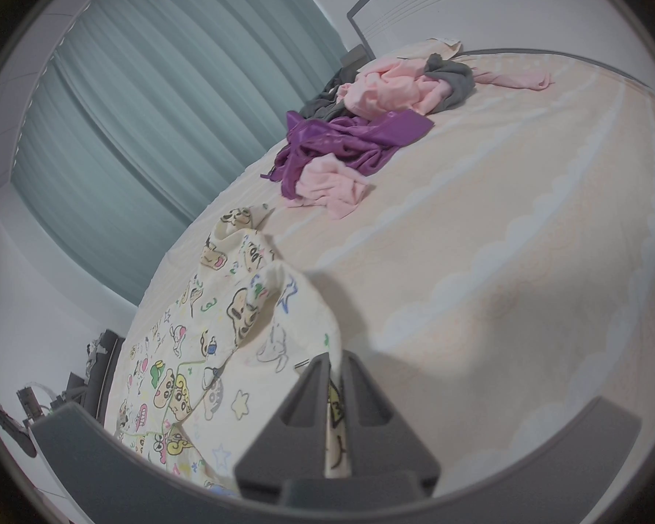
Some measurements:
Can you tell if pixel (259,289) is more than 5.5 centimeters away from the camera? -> yes
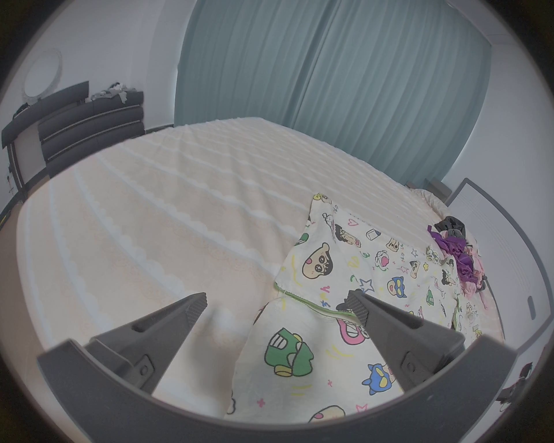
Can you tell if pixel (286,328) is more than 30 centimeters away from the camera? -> no
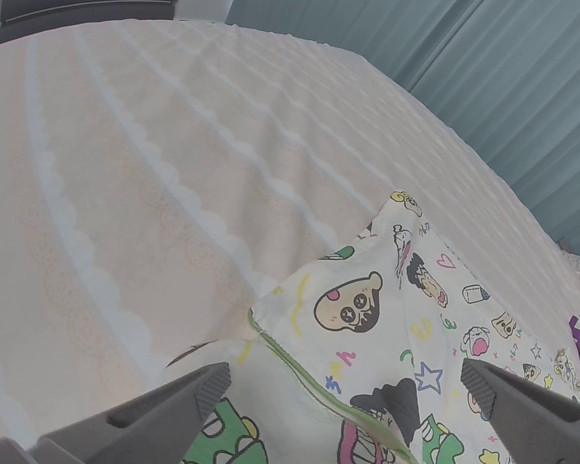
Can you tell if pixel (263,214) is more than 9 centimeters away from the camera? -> yes
